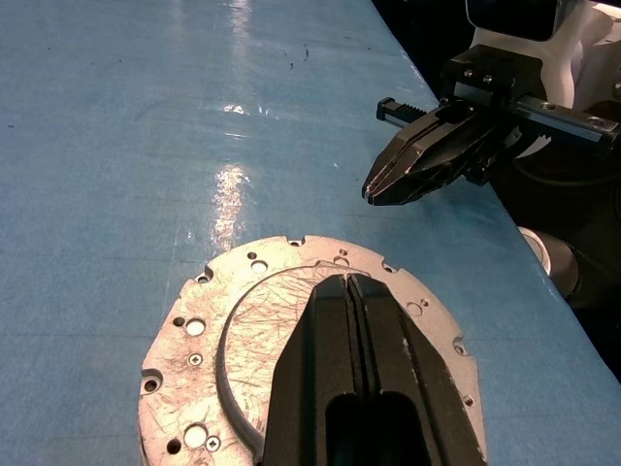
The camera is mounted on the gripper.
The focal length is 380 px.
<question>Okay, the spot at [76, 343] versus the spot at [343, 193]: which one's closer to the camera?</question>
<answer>the spot at [76, 343]</answer>
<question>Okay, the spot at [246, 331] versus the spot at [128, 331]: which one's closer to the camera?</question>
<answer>the spot at [246, 331]</answer>
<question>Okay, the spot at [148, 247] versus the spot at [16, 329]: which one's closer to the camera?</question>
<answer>the spot at [16, 329]</answer>
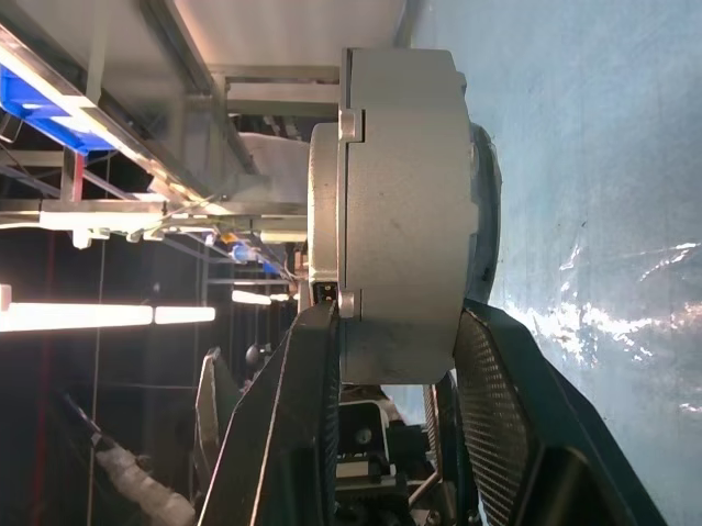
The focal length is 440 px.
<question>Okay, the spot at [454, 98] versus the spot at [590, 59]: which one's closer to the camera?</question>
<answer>the spot at [454, 98]</answer>
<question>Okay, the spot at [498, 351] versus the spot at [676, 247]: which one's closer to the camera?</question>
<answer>the spot at [498, 351]</answer>
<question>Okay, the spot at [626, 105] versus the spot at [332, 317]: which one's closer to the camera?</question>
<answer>the spot at [332, 317]</answer>
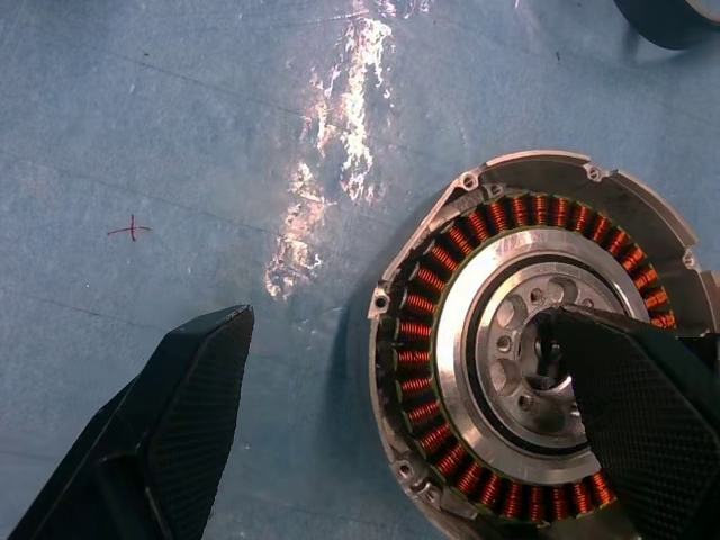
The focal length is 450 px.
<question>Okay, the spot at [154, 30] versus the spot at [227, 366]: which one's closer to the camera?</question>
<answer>the spot at [227, 366]</answer>
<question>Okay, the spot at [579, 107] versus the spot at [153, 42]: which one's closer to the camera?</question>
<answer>the spot at [153, 42]</answer>
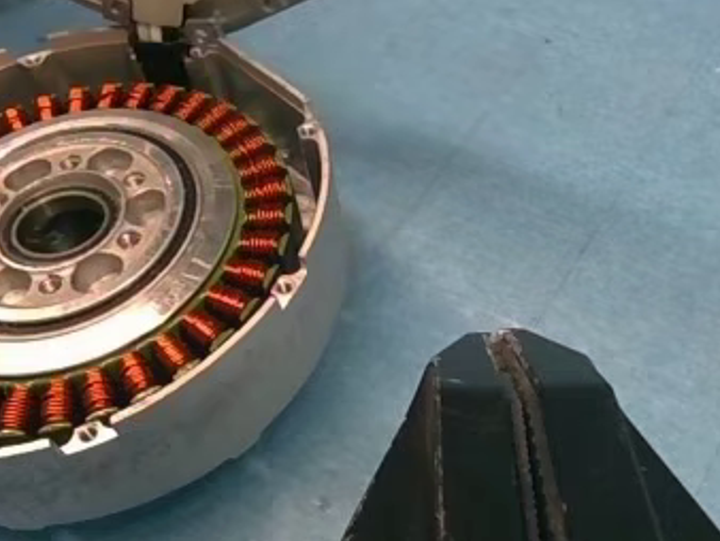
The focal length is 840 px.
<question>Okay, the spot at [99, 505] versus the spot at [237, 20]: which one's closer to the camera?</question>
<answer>the spot at [99, 505]</answer>
